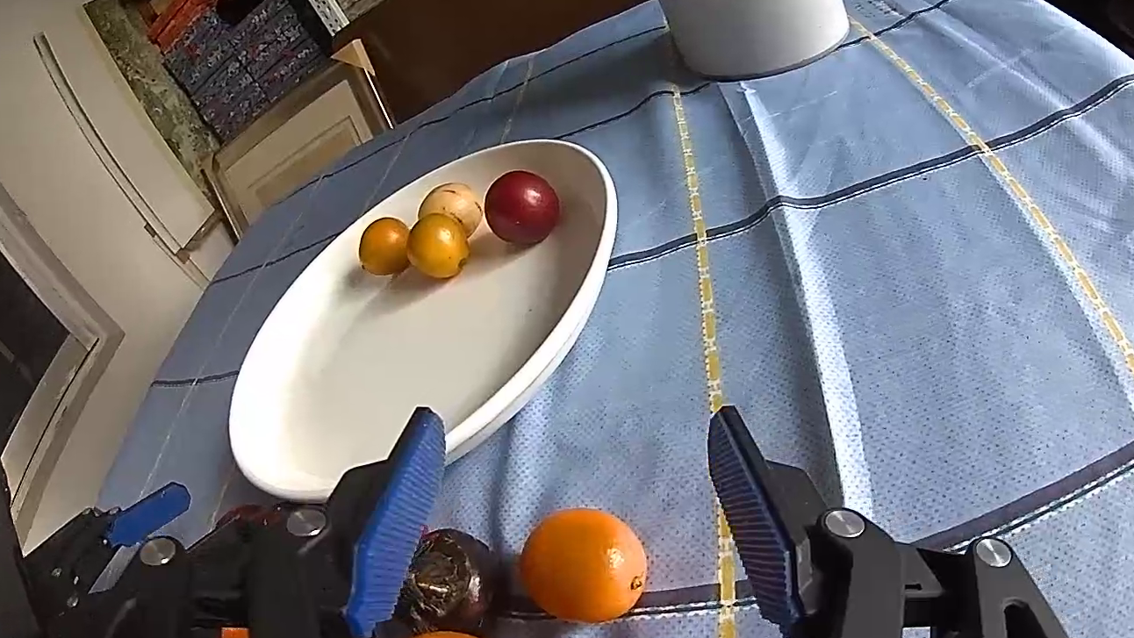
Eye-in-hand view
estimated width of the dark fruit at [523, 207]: 0.04 metres.
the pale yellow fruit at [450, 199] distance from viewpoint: 0.33 metres.
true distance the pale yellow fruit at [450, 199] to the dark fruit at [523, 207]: 0.07 metres.
